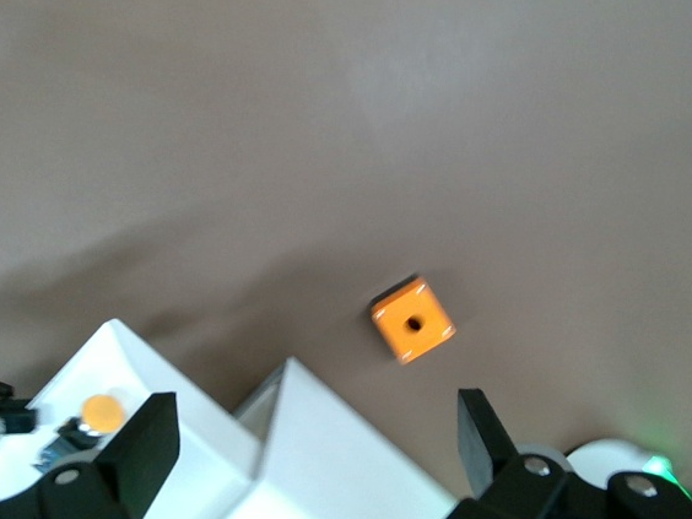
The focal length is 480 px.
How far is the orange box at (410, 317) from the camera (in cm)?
60.2
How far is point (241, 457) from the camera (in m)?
0.415
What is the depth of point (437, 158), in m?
0.625
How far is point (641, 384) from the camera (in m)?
0.669
